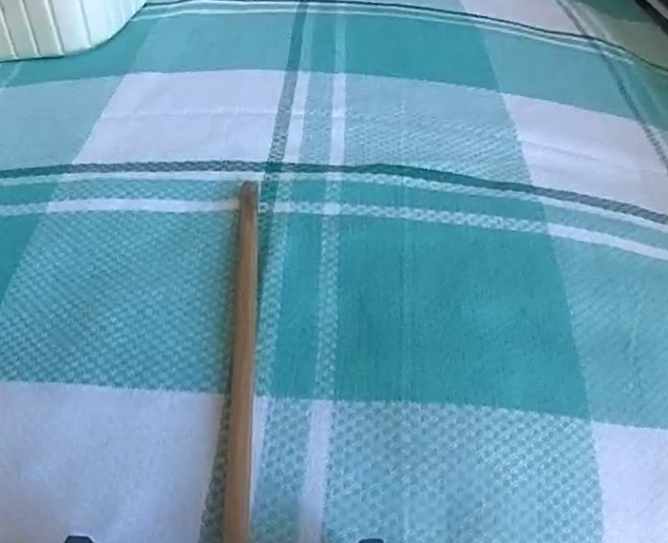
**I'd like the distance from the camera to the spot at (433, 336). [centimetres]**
16.5

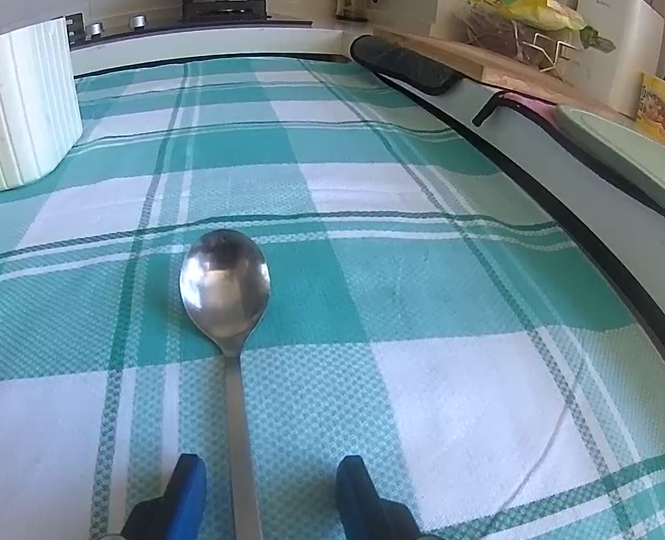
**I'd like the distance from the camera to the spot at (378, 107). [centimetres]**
44.0

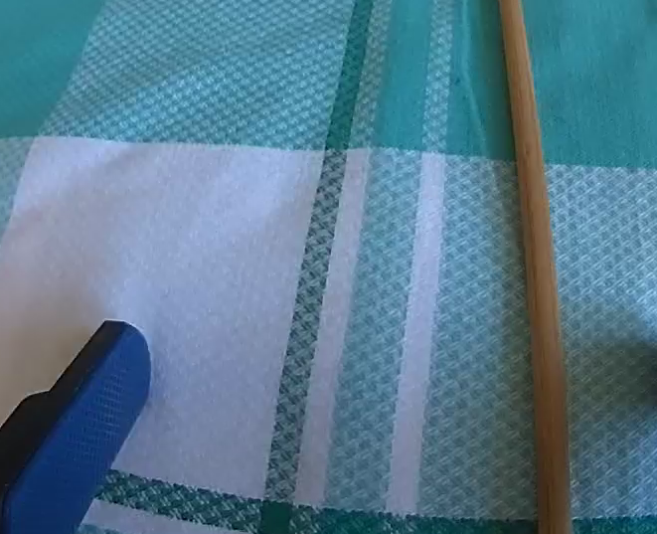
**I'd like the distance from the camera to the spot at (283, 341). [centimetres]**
11.8

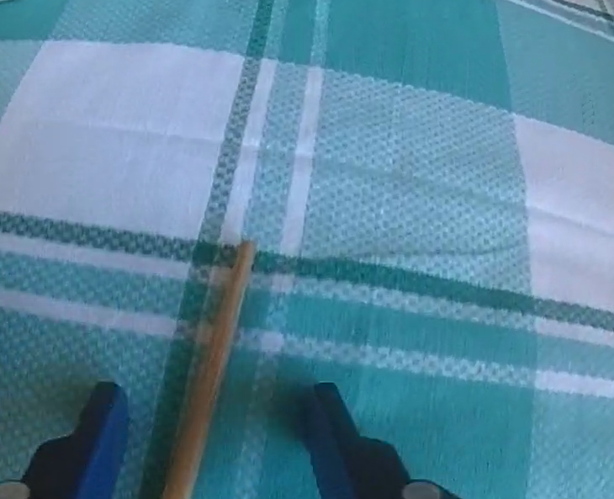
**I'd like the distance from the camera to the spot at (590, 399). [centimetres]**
13.7

